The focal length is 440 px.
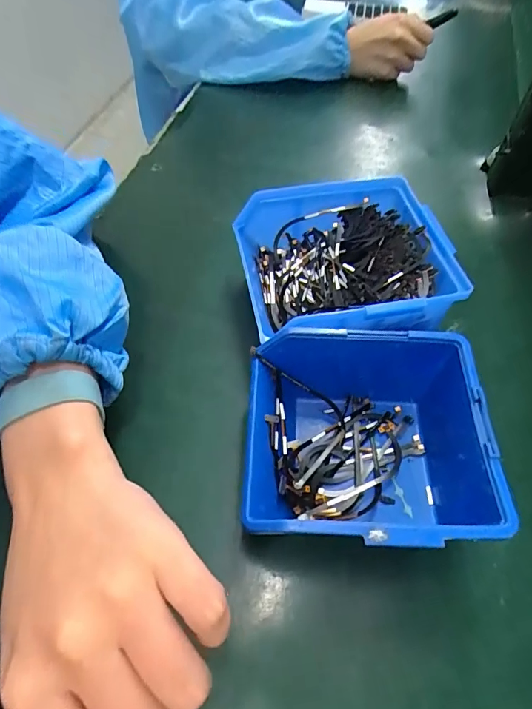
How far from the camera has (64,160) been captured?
28.6 centimetres

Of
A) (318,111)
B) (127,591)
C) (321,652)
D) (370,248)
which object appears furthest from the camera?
(318,111)

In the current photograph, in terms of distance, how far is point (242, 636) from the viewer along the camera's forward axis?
222mm

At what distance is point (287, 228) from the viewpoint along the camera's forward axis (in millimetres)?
357

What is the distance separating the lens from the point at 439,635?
0.729 ft

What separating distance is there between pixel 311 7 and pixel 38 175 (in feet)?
3.430

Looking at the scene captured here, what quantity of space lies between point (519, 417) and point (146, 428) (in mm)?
256

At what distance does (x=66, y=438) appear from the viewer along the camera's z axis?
196mm

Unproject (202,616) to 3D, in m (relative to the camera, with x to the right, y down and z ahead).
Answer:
(-0.022, 0.089, 0.148)

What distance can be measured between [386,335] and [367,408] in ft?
0.199

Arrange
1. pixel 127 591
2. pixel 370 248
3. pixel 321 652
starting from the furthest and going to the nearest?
1. pixel 370 248
2. pixel 321 652
3. pixel 127 591

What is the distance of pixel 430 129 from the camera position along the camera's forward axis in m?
0.647

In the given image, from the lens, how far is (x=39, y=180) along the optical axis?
27.1 cm

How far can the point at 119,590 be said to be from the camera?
0.495 feet

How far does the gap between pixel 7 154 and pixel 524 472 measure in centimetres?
36.2

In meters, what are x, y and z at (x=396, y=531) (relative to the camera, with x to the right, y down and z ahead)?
(0.058, 0.079, 0.194)

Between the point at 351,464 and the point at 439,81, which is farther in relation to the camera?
the point at 439,81

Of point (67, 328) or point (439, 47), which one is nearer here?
point (67, 328)

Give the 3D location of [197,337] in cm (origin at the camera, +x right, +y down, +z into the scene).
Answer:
(-5.1, -1.3, 32.8)

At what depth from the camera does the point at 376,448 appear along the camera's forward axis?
0.280 metres

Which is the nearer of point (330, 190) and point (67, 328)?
point (67, 328)

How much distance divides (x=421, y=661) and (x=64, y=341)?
0.237 meters

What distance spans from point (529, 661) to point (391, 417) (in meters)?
0.141
